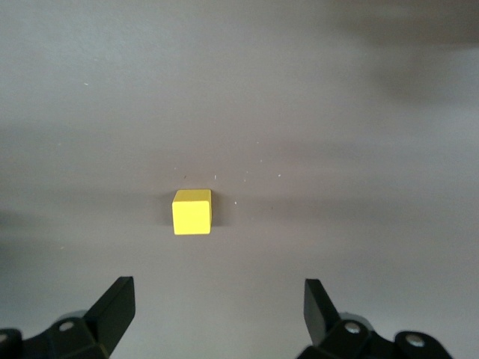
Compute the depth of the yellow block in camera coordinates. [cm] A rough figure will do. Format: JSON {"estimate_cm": 39}
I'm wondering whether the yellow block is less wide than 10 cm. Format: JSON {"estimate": true}
